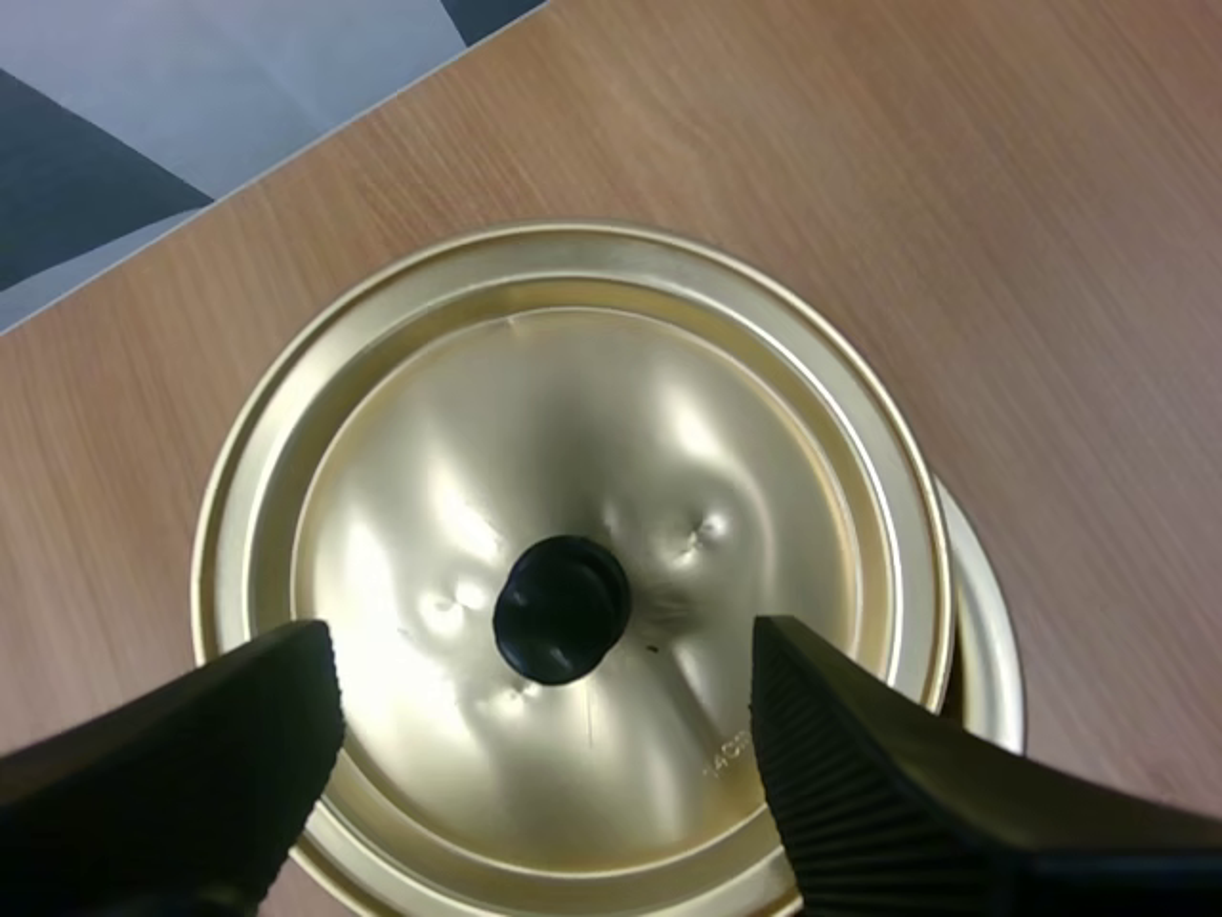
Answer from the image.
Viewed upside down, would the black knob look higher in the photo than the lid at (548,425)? Yes
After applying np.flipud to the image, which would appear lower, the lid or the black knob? The lid
